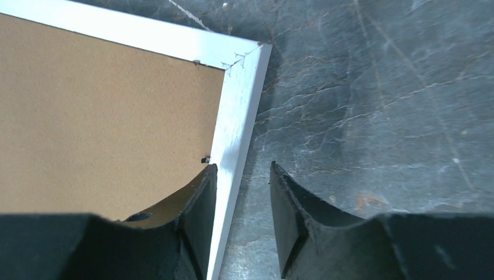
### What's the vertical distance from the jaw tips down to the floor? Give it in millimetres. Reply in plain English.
I'd estimate 29 millimetres.

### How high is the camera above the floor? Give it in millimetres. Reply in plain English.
The camera is at 161 millimetres.

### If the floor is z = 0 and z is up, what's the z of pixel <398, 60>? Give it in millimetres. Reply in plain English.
Its height is 0 millimetres.

